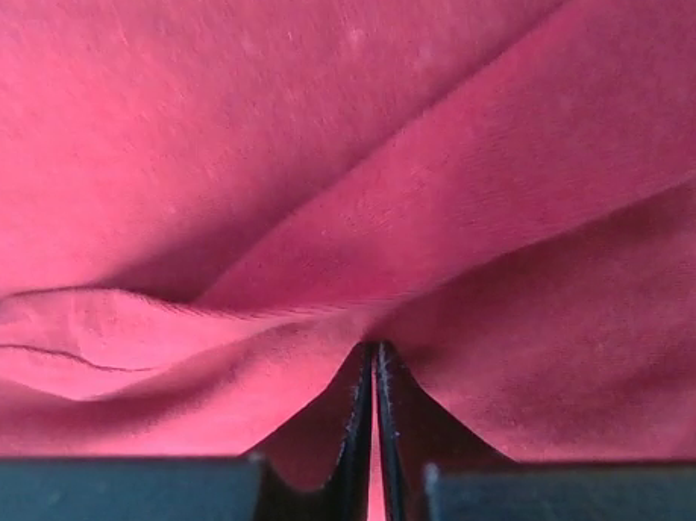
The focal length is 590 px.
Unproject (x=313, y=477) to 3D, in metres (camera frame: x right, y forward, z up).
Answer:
(-0.004, 0.070, -0.026)

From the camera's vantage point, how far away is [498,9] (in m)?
0.106

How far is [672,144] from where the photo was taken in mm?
101

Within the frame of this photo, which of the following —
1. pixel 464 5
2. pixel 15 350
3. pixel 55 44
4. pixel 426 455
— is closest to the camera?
pixel 426 455

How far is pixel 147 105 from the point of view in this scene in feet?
0.483

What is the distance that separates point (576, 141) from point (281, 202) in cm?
7.2

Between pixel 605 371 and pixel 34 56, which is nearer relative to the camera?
pixel 605 371

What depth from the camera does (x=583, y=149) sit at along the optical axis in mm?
107

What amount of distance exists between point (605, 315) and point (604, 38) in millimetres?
55

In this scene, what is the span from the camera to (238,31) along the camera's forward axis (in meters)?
0.127

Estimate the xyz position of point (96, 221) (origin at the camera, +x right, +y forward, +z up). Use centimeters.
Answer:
(-7.5, 17.9, 1.1)

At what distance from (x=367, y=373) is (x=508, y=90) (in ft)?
0.217

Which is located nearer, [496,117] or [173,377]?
[496,117]

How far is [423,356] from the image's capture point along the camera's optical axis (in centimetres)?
14.7

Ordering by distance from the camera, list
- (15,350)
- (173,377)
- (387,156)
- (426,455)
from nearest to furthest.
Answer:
(426,455) < (387,156) < (173,377) < (15,350)

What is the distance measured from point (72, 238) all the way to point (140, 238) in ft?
0.094

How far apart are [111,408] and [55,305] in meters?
0.047

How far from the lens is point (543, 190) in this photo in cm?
11.3

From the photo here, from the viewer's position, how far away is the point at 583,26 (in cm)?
9.8

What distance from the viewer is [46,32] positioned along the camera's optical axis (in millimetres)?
149

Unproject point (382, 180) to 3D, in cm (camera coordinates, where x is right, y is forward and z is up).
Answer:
(0.8, 13.0, 1.7)

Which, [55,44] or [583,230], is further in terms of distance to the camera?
[55,44]

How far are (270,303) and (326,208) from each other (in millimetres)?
34
